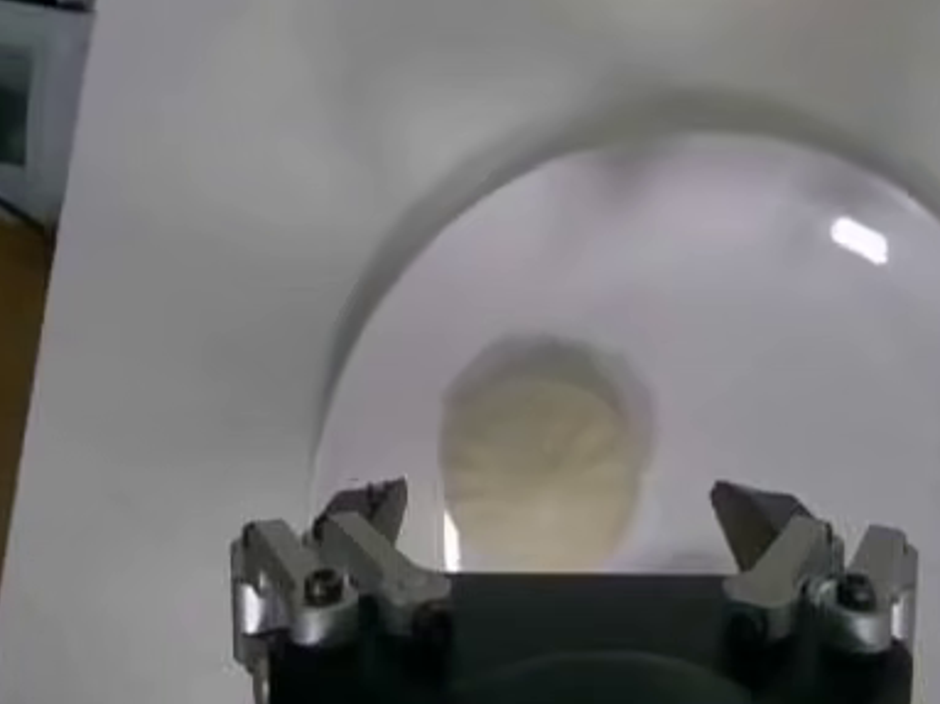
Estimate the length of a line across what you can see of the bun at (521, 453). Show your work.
True span ≈ 8.8 cm
Endpoints: (440, 453), (646, 453)
Apparent span = 646 − 440 = 206 px
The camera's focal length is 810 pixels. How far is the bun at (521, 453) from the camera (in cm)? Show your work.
Depth = focal length × true span ÷ apparent span = 810 × 8.8 ÷ 206 = 34.6 cm
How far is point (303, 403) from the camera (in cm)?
34.3
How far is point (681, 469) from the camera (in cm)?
34.6
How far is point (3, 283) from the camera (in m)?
1.03
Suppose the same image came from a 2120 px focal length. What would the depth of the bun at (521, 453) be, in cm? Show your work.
Depth = focal length × true span ÷ apparent span = 2120 × 8.8 ÷ 206 = 90.6 cm
